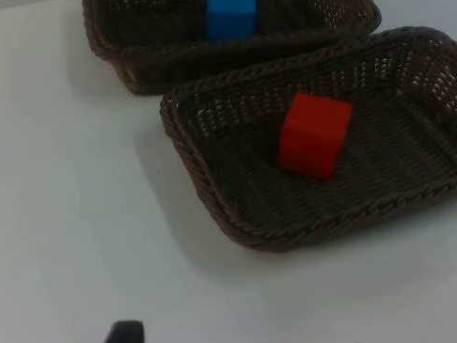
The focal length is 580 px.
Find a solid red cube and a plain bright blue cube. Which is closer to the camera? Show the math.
Solid red cube: pixel (316, 125), depth ≈ 48.3 cm
Plain bright blue cube: pixel (232, 0), depth ≈ 59.9 cm
Comparison: 48.3 < 59.9
Closer to the camera: solid red cube
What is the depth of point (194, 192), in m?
0.525
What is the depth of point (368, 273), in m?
0.463
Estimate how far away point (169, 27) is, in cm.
66.7
